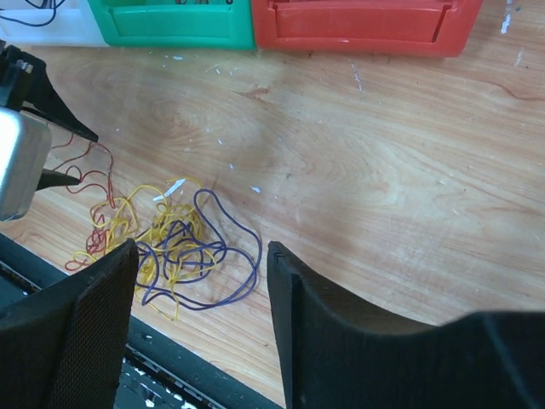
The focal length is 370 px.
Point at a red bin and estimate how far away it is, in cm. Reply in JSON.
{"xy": [413, 27], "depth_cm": 20.0}
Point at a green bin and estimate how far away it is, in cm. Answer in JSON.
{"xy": [142, 23], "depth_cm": 26.0}
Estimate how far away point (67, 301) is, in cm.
8.4
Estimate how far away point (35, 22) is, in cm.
29.2
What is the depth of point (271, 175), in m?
0.267
